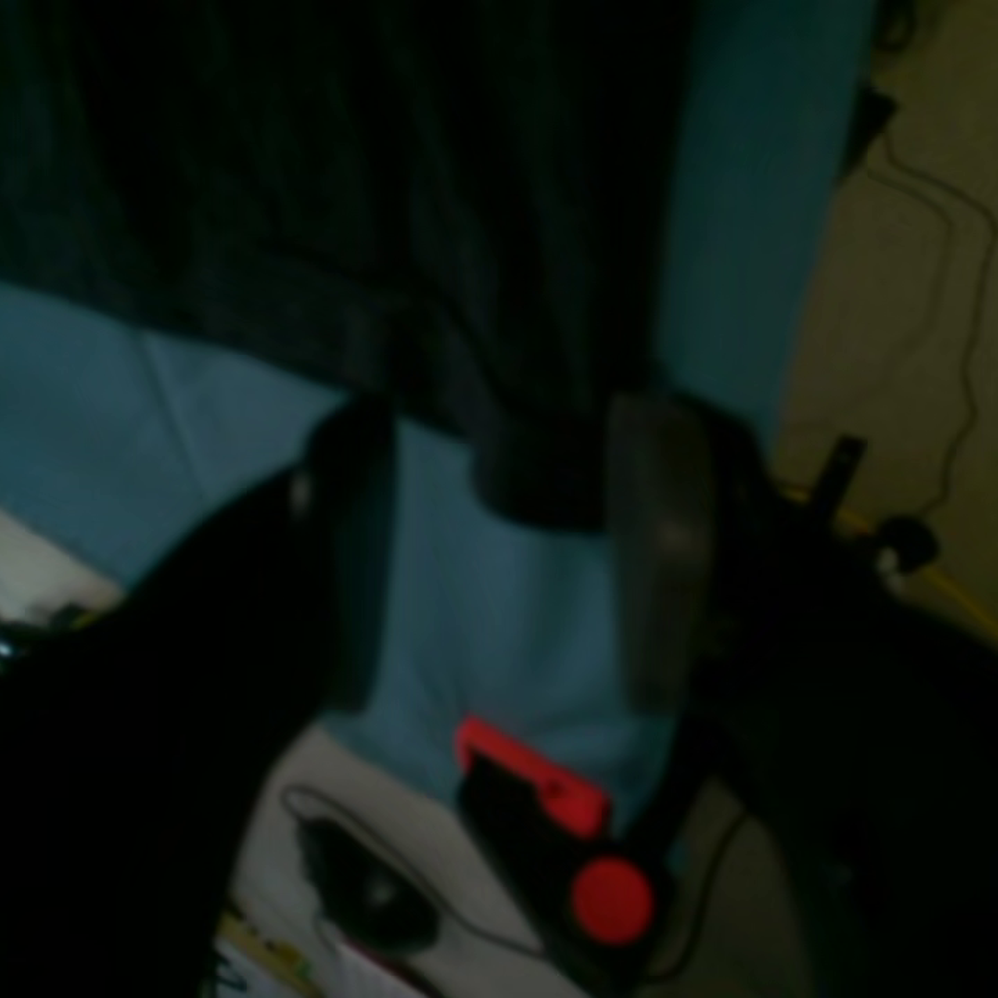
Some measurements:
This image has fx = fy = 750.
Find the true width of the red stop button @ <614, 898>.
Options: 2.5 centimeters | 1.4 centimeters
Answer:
2.5 centimeters
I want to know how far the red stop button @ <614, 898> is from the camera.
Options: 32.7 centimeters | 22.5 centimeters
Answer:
22.5 centimeters
